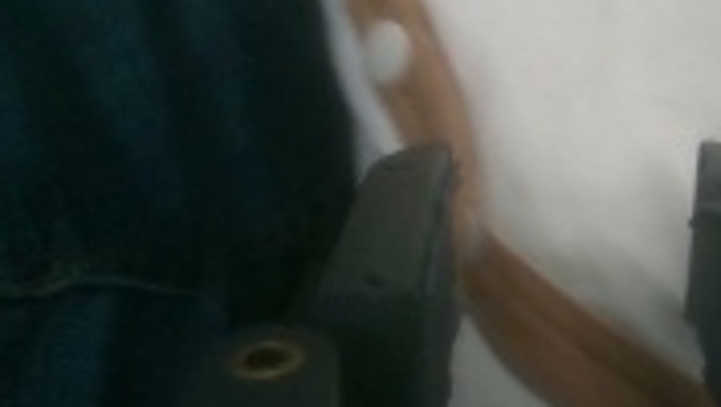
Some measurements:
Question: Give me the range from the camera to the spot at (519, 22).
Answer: 0.123 metres

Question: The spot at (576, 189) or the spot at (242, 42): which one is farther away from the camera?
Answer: the spot at (242, 42)

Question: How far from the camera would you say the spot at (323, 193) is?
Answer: 0.252 metres

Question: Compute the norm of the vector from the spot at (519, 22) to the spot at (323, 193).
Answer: 0.135 metres

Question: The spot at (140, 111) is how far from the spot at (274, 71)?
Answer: 0.036 metres

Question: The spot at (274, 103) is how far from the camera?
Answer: 0.245 metres

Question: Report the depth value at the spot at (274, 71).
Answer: 0.243 metres

